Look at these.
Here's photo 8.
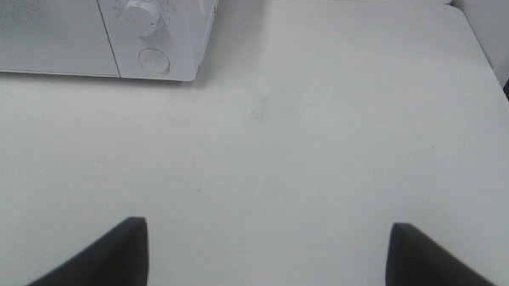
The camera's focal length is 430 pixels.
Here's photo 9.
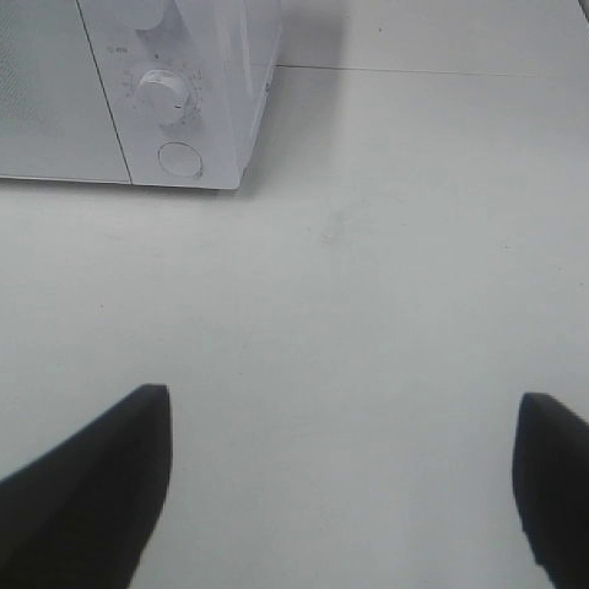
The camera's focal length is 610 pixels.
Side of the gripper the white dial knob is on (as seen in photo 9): left
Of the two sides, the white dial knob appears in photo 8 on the left.
